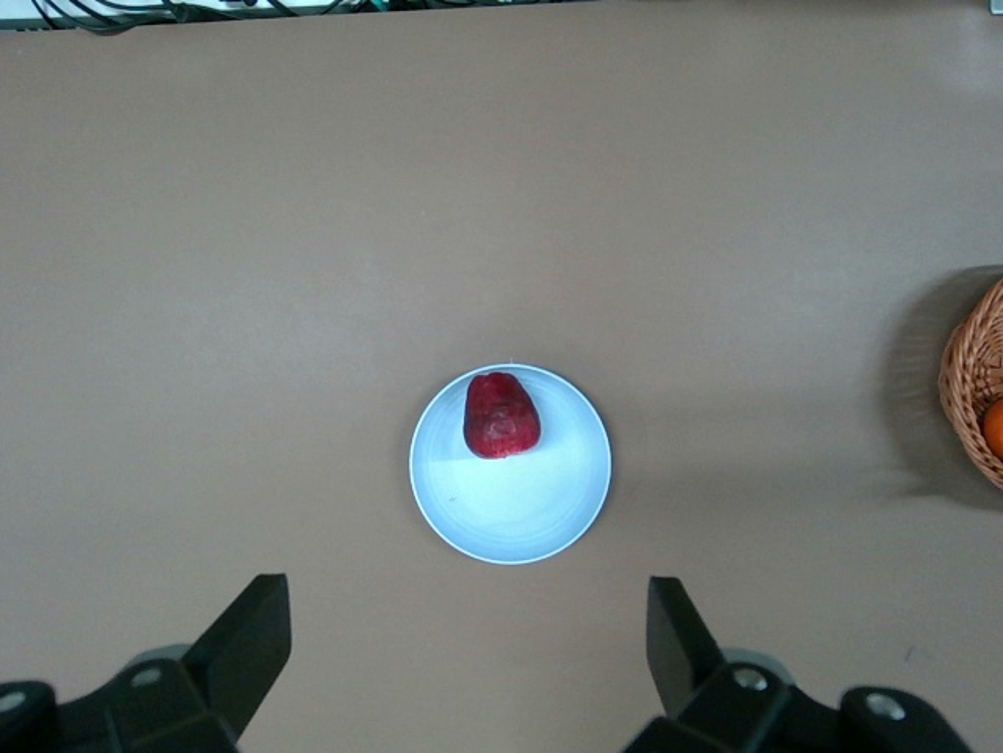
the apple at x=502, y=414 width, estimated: 6 centimetres
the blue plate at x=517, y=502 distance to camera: 62 centimetres
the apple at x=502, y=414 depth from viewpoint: 53 centimetres
